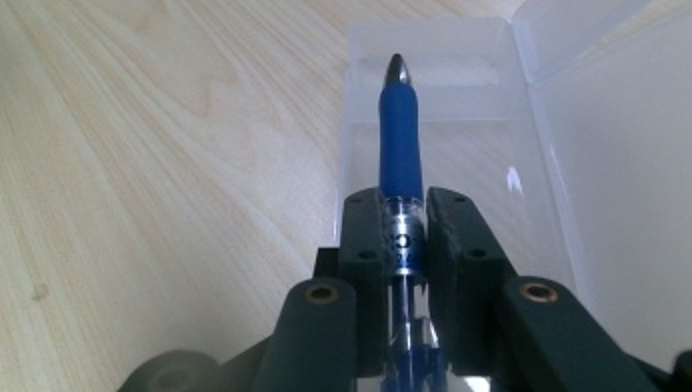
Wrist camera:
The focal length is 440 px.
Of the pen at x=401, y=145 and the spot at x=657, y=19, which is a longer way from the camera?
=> the spot at x=657, y=19
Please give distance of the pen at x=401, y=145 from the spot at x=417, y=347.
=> 4.6 cm
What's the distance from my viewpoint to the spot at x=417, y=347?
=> 8.0 cm
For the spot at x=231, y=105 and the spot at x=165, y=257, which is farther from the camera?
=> the spot at x=231, y=105
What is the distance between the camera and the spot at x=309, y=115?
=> 19.5 cm
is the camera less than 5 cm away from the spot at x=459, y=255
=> no
